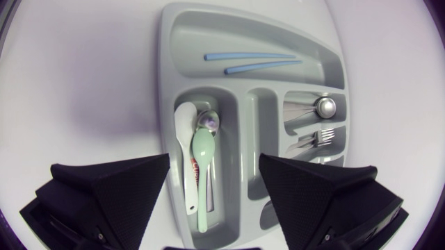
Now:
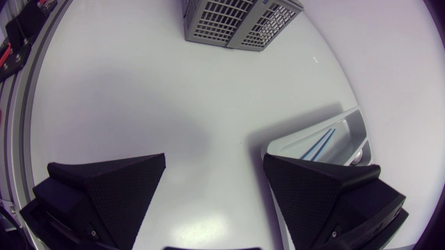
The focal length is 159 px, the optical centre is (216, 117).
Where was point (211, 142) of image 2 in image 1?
[123, 5]
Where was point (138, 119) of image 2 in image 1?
out of view
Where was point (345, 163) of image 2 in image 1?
[297, 82]
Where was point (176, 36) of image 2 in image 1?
out of view
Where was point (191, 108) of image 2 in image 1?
out of view
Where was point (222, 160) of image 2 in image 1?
[126, 20]
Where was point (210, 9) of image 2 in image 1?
out of view
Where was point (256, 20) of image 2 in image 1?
out of view
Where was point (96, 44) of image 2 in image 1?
out of view
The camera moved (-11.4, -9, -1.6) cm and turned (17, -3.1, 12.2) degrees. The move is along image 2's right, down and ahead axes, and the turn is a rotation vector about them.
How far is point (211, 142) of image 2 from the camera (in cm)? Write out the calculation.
Match in image 1: (123, 5)
Lens distortion: too large to triangulate
Estimated depth ~ 17.5 cm
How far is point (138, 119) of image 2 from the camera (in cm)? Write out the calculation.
Match in image 1: out of view, so can't triangulate
Estimated depth ~ 15.3 cm
